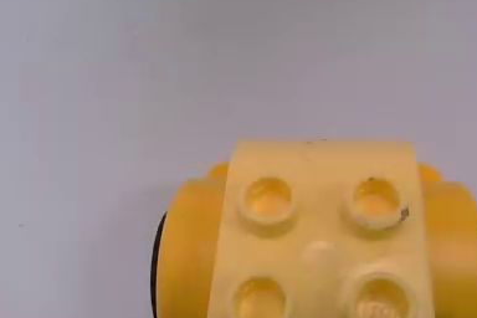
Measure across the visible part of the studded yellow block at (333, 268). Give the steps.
Physical size ~ 3.3 cm
Edge pixels: (215, 260), (428, 276)
Apparent size = sqrt((428 - 215)**2 + (276 - 260)**2) = 214 px
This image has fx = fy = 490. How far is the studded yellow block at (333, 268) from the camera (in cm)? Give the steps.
Distance = focal length * physical size / apparent size = 490 * 3.3 / 214 = 7.6 cm
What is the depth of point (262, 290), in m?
0.073
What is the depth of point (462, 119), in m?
0.130
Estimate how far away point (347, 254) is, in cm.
7.5
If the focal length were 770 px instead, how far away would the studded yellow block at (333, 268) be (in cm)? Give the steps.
Distance = focal length * physical size / apparent size = 770 * 3.3 / 214 = 11.9 cm
